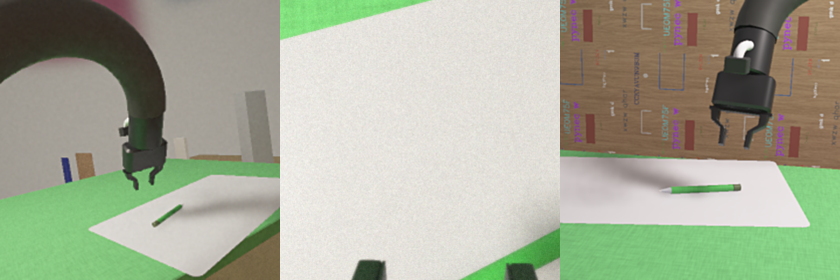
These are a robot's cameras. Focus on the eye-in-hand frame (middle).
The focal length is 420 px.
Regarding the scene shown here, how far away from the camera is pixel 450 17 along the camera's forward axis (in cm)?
21.4

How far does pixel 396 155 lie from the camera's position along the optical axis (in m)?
0.21

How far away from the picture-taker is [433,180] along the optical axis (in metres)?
0.21

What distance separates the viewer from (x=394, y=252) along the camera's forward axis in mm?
210

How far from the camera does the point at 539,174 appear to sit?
21.0cm

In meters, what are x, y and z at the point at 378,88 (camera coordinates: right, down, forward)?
(-0.020, -0.026, 0.213)

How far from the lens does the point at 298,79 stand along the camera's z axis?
0.21m

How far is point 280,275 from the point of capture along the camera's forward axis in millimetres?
210

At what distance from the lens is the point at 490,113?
0.21 metres

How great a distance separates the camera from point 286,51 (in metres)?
0.21
